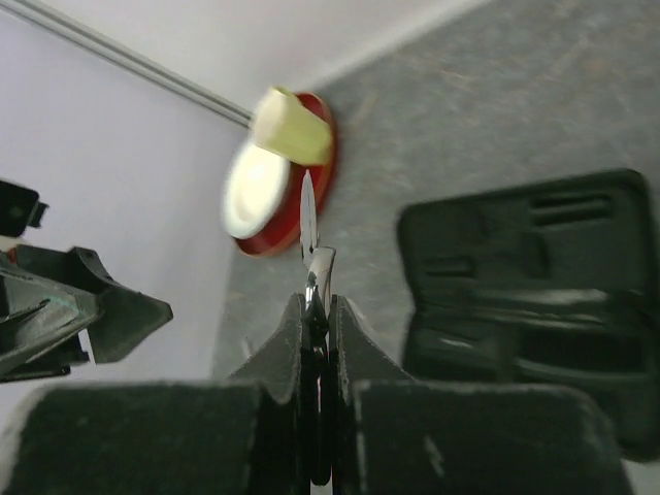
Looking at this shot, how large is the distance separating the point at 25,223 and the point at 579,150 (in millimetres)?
479

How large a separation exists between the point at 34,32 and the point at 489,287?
0.80 m

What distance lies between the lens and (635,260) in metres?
0.29

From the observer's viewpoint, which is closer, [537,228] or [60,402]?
[60,402]

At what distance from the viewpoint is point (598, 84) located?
365 millimetres

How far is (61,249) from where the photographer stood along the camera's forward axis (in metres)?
0.69

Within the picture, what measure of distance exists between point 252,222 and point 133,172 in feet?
0.85

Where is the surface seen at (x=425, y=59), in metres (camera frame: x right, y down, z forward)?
(0.130, -0.253, 0.536)

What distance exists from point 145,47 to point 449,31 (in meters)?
0.54

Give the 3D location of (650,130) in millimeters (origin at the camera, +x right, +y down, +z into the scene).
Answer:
(264, -97, 327)

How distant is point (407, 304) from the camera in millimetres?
465

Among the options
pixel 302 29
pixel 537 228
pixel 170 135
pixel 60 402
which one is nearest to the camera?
pixel 60 402

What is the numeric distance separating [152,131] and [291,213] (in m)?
0.35

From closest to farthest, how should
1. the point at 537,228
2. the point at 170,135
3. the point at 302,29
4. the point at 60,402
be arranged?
the point at 60,402, the point at 537,228, the point at 302,29, the point at 170,135

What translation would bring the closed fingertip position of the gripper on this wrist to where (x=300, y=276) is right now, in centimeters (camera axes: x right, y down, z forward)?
(-4.1, 2.3, 47.7)

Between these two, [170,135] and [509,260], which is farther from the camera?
[170,135]

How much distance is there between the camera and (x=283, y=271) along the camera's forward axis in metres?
0.67

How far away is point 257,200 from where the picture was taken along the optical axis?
0.74 m

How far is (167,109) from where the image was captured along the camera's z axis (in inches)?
31.76

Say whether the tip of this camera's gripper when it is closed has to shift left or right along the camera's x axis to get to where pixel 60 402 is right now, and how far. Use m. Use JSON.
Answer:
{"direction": "left", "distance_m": 0.021}

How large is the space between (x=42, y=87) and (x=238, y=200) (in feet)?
1.21

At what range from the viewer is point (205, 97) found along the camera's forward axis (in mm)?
843

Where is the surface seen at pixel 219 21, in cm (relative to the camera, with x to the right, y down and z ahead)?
(-17.4, -36.3, 63.8)

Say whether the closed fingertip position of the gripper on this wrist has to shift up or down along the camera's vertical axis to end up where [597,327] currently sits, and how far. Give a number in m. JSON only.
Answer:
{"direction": "down", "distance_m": 0.041}

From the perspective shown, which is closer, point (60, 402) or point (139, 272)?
point (60, 402)

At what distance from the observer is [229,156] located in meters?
0.90

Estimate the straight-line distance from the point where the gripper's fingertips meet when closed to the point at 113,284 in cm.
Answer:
23.1
